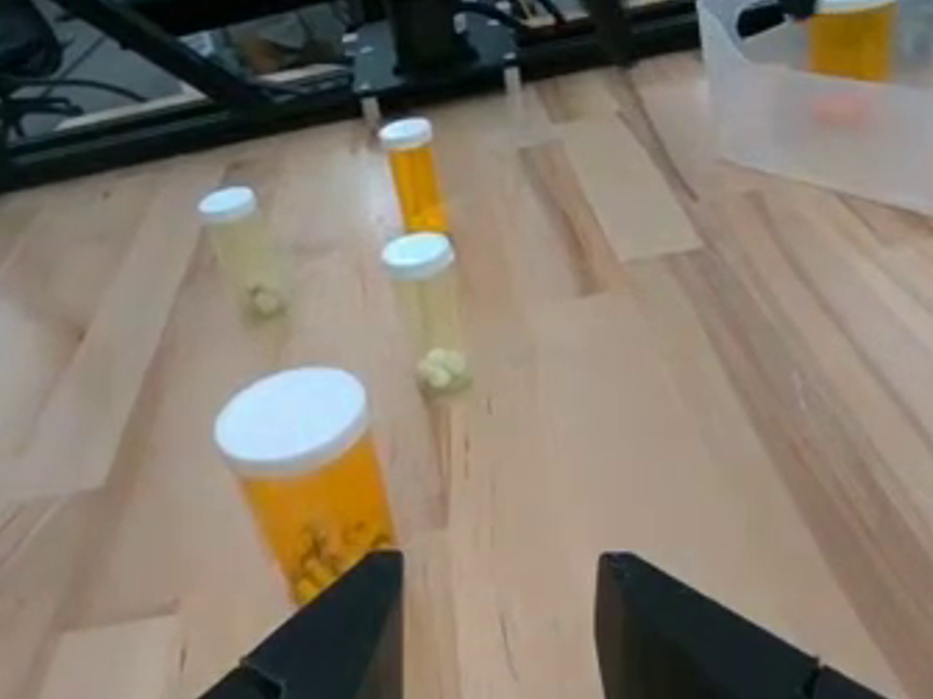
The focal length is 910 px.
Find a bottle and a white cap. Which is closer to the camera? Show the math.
Bottle: pixel (416, 257), depth ~ 33.6 cm
White cap: pixel (293, 421), depth ~ 25.6 cm
Depths: 25.6 < 33.6
Answer: white cap
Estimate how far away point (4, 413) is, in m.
0.427
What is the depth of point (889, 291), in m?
0.369
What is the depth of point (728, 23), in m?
0.491
